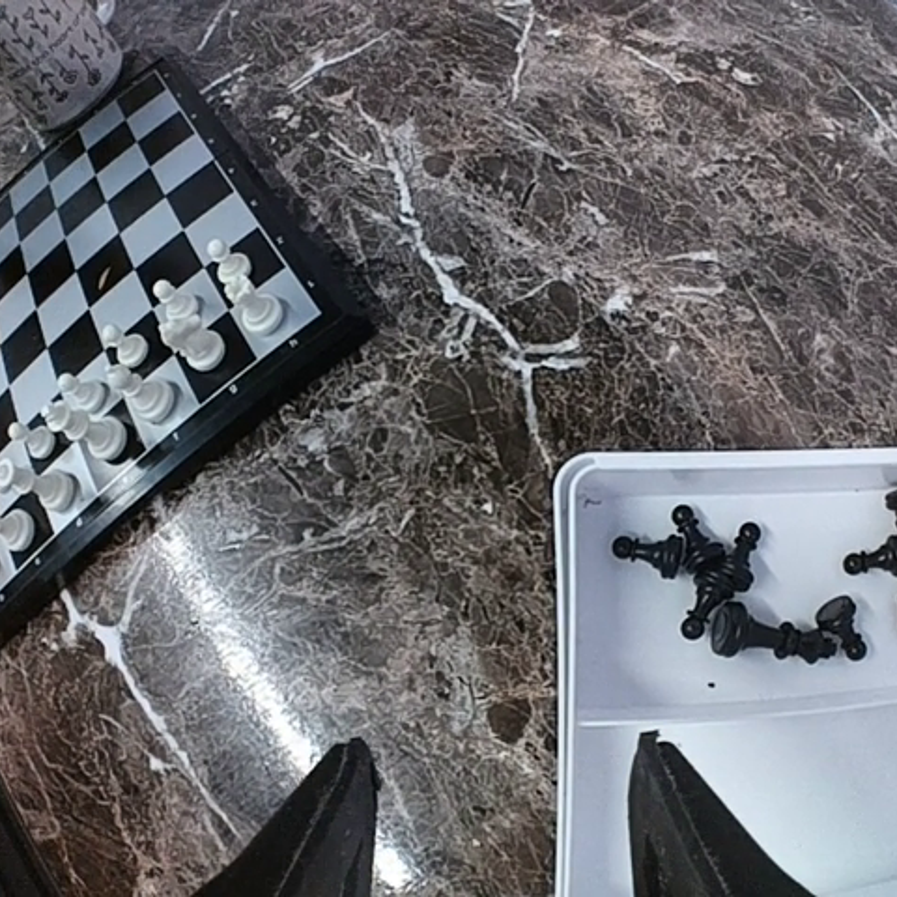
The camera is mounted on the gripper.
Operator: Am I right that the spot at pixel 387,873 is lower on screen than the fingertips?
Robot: Yes.
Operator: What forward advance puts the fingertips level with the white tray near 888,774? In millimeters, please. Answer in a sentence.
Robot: Looking down the gripper's axis, the fingertips are behind the white tray near 888,774 by 55 millimeters.
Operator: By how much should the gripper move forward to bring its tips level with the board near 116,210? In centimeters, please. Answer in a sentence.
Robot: In the pointing direction, the distance still to close between the jaws and the board near 116,210 is 25.4 centimeters.
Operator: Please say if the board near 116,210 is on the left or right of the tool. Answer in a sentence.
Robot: Relative to the end effector, the board near 116,210 falls on the left.
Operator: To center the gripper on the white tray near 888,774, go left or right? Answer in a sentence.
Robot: The white tray near 888,774 lies to the gripper's right.
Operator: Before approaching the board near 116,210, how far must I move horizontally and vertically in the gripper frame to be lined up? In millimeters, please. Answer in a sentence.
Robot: To line the gripper up with the board near 116,210 in its own frame, it should move 210 millimeters to the left and 80 millimeters up.
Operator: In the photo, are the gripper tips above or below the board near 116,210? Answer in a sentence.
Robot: In the photo, the gripper tips are below the board near 116,210.
